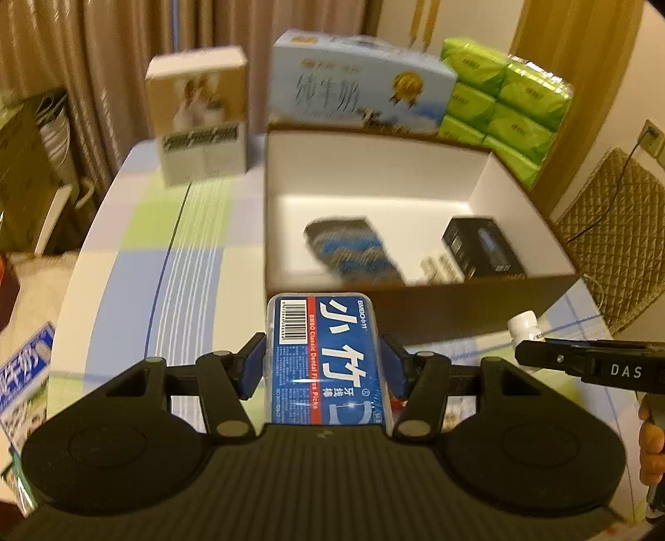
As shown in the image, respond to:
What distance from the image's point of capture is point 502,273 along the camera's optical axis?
34.0 cm

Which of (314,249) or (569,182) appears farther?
(569,182)

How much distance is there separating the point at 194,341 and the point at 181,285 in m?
0.07

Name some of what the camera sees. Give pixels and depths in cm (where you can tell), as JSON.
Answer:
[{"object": "milk carton", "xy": [358, 83], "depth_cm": 39.8}, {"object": "blue dental floss pick box", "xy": [326, 358]}, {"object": "black case", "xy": [482, 246], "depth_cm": 36.7}, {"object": "blue-black pouch", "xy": [353, 250], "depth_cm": 34.7}, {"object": "woven chair", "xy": [615, 233]}, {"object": "brown cardboard box", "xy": [478, 304], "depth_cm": 26.1}]

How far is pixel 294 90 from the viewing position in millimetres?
410

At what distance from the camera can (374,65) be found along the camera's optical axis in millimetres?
374

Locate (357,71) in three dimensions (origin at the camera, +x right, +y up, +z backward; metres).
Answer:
(0.048, 0.278, -0.383)

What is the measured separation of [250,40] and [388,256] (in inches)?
46.46

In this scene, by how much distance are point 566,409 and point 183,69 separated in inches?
17.63

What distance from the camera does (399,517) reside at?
0.04 m

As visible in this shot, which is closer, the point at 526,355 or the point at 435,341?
the point at 526,355

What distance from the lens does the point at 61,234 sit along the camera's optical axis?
90.1cm

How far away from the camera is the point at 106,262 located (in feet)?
1.08

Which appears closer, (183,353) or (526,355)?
(526,355)

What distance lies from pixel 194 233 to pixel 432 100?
1.305 feet

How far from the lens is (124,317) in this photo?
0.29m

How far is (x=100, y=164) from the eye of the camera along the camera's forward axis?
1164 mm

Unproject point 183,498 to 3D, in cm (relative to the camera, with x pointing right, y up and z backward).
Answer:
(-2.4, -4.0, -3.7)
